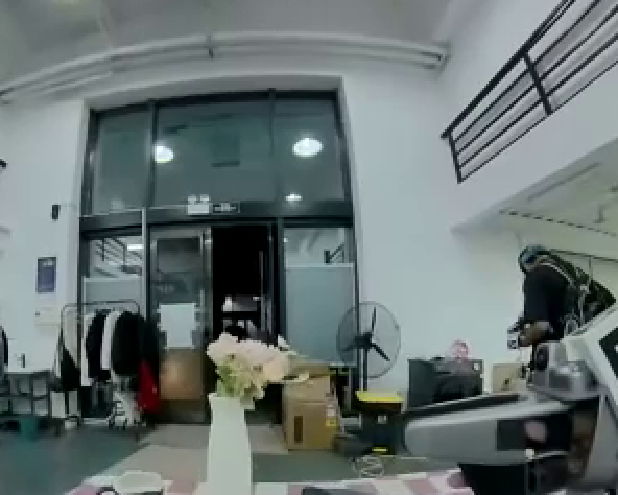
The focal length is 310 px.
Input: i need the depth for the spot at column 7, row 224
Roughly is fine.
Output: ~282 cm
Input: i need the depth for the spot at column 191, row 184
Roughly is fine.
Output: ~376 cm
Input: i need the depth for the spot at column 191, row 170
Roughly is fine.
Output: ~382 cm
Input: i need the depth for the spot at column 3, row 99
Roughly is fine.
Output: ~301 cm
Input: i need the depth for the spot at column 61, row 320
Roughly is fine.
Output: ~267 cm
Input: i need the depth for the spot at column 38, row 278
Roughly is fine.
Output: ~276 cm
